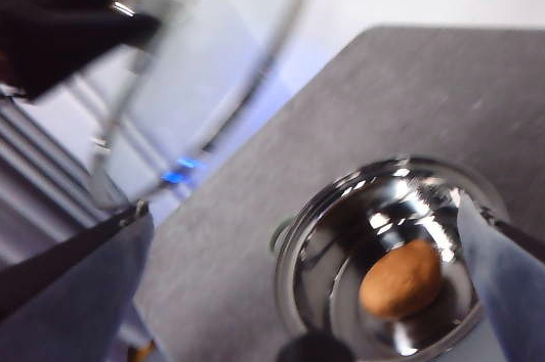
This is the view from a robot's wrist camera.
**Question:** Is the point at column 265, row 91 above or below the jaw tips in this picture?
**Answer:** Above

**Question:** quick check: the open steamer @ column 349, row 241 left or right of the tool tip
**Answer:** Right

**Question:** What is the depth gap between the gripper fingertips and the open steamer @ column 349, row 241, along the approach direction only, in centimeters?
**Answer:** 35.1 cm

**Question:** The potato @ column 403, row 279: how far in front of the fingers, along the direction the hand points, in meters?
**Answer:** 0.246 m

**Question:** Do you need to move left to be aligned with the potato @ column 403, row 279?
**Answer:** No

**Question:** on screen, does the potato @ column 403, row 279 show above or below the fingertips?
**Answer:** Below

